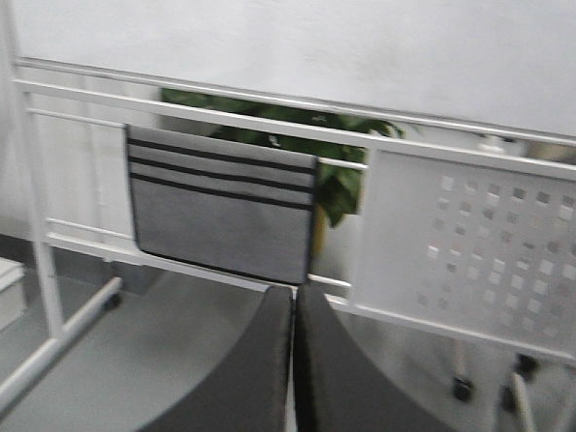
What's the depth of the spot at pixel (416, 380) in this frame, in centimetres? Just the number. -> 139.7
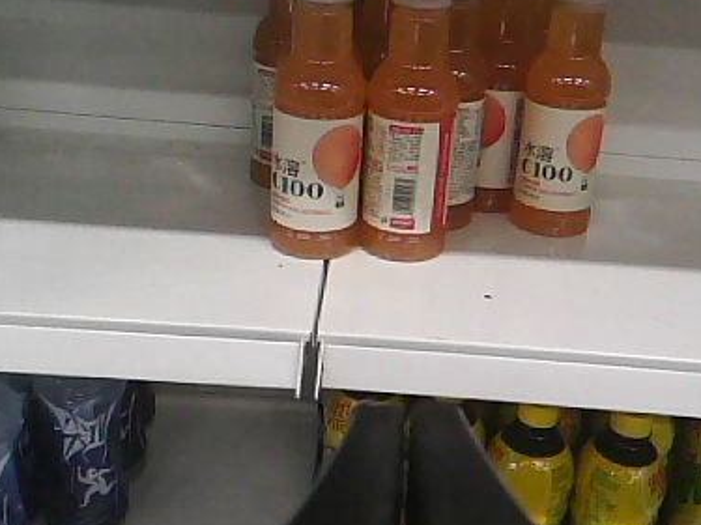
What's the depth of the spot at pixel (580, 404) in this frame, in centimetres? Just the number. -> 56.6
